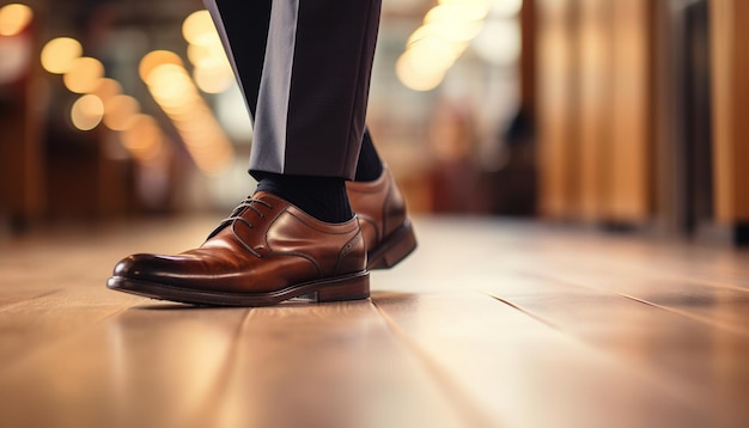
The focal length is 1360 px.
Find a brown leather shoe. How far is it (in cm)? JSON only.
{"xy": [257, 262], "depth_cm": 150.4}
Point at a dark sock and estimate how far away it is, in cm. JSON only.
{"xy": [310, 195], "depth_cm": 156.3}
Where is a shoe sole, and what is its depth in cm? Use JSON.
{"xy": [250, 299], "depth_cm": 149.4}
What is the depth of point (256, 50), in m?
1.62
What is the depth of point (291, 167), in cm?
150.4
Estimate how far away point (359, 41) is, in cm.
151.1
